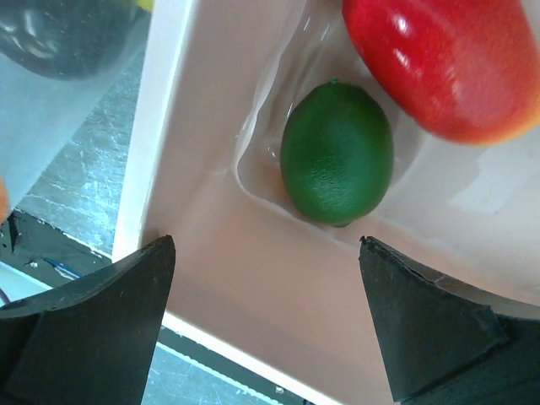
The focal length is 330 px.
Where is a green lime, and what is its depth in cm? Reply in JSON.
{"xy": [336, 143], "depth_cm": 17.3}
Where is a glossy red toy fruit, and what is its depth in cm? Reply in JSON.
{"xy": [456, 62], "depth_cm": 14.4}
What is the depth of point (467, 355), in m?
0.069
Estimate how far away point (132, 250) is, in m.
0.133
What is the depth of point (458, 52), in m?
0.142
